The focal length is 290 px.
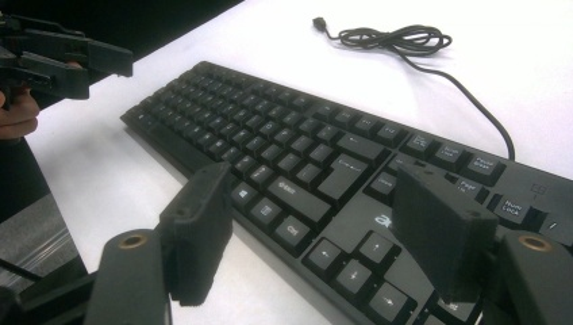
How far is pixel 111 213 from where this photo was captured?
0.248m

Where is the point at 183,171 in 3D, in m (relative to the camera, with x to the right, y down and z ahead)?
(-0.084, 0.006, 0.241)

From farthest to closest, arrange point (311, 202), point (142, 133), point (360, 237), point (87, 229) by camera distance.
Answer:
point (142, 133)
point (87, 229)
point (311, 202)
point (360, 237)

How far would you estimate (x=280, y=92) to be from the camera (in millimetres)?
275

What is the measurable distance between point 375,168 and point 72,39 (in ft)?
1.078

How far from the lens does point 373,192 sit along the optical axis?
175 millimetres

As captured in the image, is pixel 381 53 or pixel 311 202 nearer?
pixel 311 202

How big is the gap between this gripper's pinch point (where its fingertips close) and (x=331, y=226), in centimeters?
6.4

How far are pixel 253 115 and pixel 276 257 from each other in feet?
0.427

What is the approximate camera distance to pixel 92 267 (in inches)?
8.37

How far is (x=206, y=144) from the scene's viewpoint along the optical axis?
24.8 cm

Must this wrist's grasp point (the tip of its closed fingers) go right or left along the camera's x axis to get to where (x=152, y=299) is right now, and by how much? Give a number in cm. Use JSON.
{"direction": "left", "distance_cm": 3.2}

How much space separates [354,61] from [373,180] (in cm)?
19.0

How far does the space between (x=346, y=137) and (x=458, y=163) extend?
72 mm

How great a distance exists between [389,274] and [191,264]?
4.35 inches

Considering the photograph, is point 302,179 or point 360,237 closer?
point 360,237

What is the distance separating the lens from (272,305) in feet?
0.537

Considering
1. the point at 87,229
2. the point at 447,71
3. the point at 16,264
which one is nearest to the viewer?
the point at 87,229

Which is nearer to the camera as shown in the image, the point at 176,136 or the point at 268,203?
the point at 268,203

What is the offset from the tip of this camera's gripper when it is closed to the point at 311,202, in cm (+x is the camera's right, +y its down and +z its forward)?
(0.7, 1.6, 6.8)

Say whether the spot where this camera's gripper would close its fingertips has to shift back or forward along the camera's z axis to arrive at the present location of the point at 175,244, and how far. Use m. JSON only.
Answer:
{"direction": "back", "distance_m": 0.048}

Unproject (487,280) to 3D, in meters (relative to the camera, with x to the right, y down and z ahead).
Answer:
(0.045, 0.026, 0.064)

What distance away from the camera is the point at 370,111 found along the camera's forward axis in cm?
25.7

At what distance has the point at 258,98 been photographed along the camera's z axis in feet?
0.904

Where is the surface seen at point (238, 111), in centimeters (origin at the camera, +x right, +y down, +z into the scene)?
(-4.3, -4.8, 27.2)

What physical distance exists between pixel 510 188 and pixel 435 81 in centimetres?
14.3

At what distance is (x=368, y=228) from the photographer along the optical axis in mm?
162
